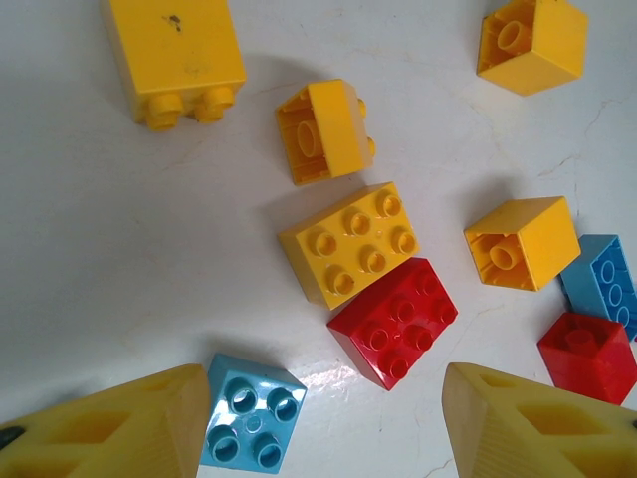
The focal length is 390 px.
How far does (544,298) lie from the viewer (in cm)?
23.1

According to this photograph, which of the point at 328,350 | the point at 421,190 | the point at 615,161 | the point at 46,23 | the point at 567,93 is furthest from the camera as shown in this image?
the point at 615,161

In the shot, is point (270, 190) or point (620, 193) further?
point (620, 193)

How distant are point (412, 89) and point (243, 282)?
0.119 m

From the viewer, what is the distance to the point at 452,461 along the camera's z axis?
20.0 centimetres

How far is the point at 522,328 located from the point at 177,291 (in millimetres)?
188

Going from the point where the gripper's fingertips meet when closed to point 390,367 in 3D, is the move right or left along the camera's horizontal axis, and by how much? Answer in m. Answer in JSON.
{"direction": "right", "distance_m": 0.027}

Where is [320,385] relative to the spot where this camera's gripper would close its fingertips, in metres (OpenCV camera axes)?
(-0.001, 0.027, 0.072)

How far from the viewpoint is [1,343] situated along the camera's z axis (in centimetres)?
11.7

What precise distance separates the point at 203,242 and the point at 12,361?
68 mm

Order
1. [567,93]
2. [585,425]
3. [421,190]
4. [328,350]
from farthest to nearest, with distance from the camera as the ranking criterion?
[567,93]
[421,190]
[328,350]
[585,425]

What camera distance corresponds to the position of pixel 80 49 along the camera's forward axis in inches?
4.90

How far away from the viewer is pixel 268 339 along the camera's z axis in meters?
0.154

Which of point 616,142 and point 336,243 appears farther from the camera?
point 616,142

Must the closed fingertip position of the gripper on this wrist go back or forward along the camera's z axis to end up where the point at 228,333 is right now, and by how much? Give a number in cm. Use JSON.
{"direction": "forward", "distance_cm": 5.4}

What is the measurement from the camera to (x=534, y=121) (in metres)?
0.224

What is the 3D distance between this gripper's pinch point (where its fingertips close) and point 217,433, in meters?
0.056

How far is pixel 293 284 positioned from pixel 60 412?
97 mm

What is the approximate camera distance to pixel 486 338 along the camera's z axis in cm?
20.9

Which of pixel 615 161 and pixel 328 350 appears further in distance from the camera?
pixel 615 161

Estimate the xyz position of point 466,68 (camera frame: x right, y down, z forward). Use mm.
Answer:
(76, -87, 200)

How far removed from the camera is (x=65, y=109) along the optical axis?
123 millimetres

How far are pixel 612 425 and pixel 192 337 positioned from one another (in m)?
0.122

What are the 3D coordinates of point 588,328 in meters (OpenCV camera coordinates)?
(0.154, 0.051, 0.221)

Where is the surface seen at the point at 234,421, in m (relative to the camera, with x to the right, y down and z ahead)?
(-0.028, 0.061, 0.130)

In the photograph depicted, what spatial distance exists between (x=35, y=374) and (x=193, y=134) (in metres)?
0.093

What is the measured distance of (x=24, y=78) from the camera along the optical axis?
11.8cm
